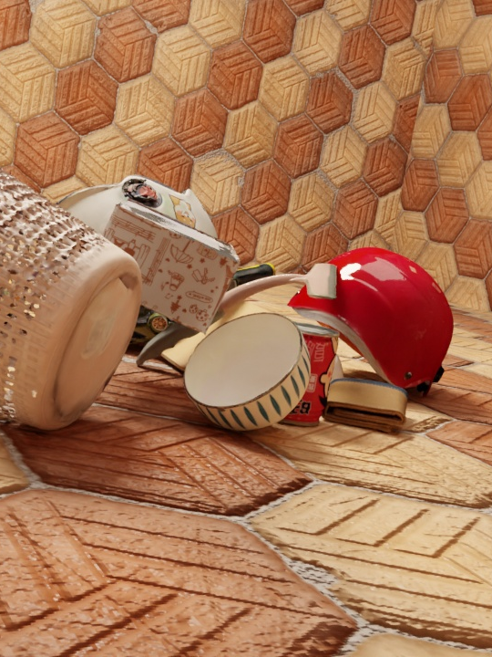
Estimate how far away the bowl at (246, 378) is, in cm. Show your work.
Edges: (183, 371), (310, 371)
Real span: about 11.6 cm
Apparent span = 310 - 183 = 127 px
Focal length: about 840 px
Distance = focal length * real span / apparent span = 840 * 11.6 / 127 = 76.7 cm
